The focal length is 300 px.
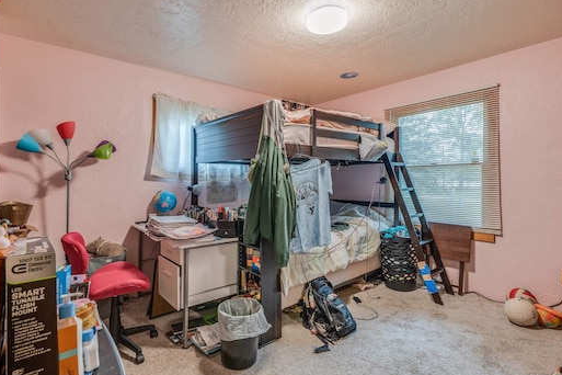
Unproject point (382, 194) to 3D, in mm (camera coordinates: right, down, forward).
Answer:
(1289, 82, 3853)

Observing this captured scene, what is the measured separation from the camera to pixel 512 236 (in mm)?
2913

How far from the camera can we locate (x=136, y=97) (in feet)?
9.84

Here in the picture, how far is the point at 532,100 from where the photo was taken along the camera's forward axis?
2.75 metres

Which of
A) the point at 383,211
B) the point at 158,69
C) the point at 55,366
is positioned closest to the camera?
the point at 55,366

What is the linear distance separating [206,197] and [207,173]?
293 millimetres

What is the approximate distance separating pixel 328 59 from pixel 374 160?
3.74ft

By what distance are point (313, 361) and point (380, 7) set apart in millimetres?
2452

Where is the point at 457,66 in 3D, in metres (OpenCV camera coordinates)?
(1.84, -1.27, 3.16)

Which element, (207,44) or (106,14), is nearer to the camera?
(106,14)

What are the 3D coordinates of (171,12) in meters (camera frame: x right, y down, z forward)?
(-0.79, -1.26, 2.05)

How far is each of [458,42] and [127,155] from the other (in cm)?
328

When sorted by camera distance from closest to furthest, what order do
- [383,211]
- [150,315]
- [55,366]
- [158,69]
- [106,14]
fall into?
1. [55,366]
2. [106,14]
3. [150,315]
4. [158,69]
5. [383,211]

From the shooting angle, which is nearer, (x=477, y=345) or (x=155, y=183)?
(x=477, y=345)

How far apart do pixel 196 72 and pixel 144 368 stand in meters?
2.79

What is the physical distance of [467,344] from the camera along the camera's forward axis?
226 centimetres

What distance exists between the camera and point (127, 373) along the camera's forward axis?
1851 mm

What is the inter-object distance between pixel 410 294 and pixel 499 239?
994mm

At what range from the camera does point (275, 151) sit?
81.6 inches

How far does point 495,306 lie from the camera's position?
289 centimetres

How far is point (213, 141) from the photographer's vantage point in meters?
2.80

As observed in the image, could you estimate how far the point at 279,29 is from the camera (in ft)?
7.67

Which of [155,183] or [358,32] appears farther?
[155,183]
